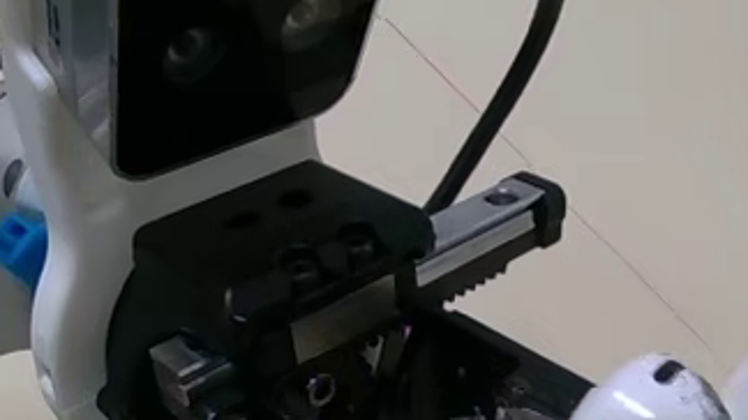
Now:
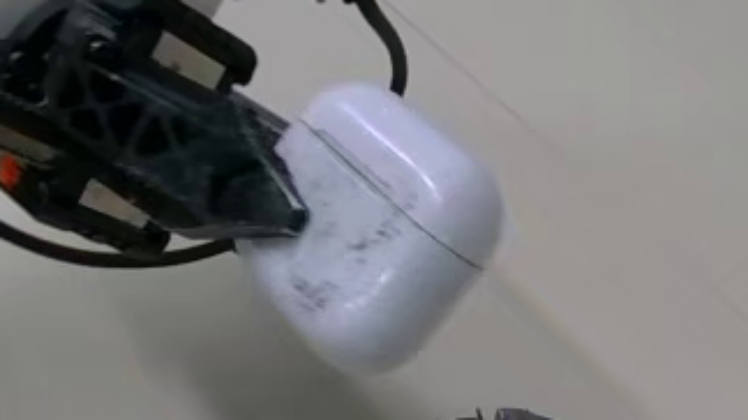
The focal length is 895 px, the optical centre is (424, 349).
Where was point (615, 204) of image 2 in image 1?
[716, 339]
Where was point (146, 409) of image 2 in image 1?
out of view
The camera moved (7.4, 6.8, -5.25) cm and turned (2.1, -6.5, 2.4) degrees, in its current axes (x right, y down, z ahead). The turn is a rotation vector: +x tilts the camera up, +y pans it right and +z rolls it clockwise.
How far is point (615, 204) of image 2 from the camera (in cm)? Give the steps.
Same point in image 1: (716, 339)
Lens distortion: small
Without the rotation = (716, 339) rotated by (-2.1, 6.5, -2.4) degrees = (833, 357)
Shift in x = 833 - 615 = 218 px
Pixels from centre = 833 - 424 = 409 px
Depth = (focal length * move right - pixels from centre * move ahead) / shift = (895 * 7.4 - 409 * (-5.25)) / 218 = (6623 - (-2147.25)) / 218 = 8770.25 / 218 = 40.2 cm
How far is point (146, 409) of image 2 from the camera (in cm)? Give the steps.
Same point in image 1: out of view, so can't triangulate
Depth by eye ≈ 33.6 cm
